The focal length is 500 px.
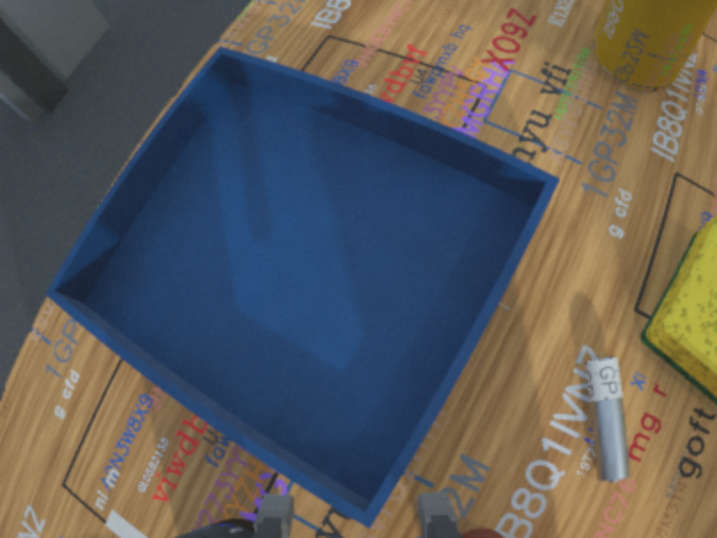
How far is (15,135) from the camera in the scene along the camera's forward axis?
3.784 ft

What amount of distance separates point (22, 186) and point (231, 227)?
119.1cm

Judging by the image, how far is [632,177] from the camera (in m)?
0.22

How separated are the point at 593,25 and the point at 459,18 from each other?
0.270 ft

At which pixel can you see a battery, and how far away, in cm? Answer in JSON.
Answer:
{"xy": [608, 420], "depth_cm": 17.3}

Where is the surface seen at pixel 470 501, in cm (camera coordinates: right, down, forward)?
(4.6, 9.4, 18.2)

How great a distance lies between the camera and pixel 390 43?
0.26 metres

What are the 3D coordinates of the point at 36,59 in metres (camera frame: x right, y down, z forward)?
(-0.822, -0.560, 1.019)

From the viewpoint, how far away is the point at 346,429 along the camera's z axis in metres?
0.20

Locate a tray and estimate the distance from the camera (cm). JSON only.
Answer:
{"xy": [303, 268], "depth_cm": 22.2}

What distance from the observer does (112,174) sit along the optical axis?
1034 millimetres

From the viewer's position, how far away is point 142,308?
0.744 ft

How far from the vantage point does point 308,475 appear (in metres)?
0.17

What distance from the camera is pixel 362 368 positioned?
203 millimetres
